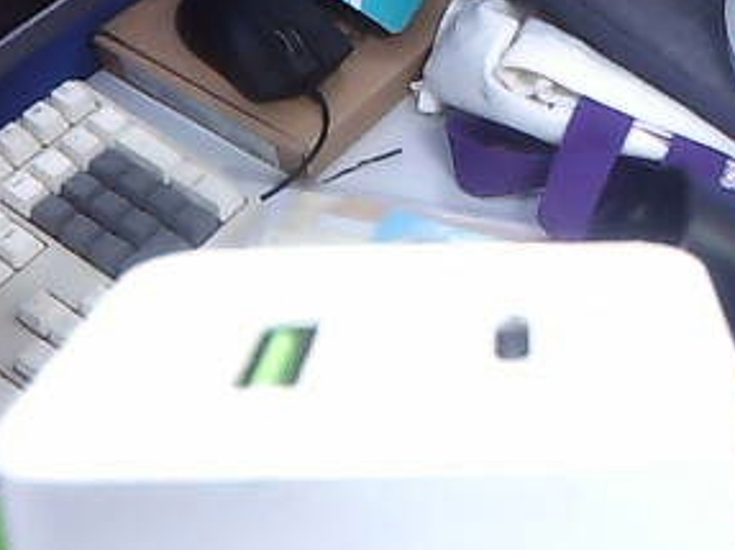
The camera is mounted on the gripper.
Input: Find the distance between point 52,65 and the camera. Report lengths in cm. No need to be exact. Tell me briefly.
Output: Approximately 74 centimetres.
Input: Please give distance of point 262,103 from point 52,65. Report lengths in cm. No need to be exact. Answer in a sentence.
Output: The distance is about 13 centimetres.
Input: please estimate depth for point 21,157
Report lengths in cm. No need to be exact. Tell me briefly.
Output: 65 centimetres.
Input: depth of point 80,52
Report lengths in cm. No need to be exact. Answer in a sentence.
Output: It's 75 centimetres away.
